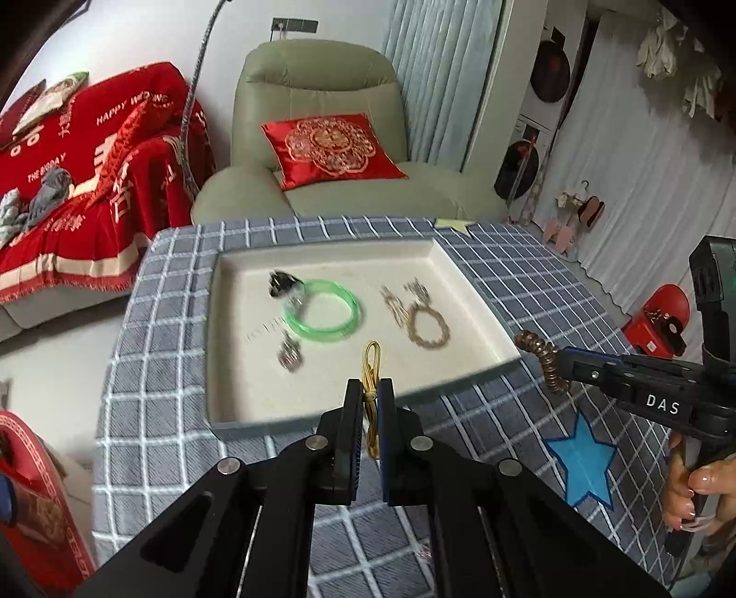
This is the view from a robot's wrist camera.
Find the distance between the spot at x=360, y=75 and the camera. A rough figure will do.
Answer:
92 cm
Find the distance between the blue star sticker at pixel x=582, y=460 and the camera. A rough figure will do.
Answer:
21 cm
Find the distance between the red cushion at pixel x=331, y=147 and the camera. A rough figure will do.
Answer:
80 cm
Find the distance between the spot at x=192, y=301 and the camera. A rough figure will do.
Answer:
27 cm
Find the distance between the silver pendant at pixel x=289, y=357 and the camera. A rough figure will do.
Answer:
24 cm
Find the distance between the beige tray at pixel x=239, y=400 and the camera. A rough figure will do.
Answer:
21 cm
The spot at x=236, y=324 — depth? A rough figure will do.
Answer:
26 cm
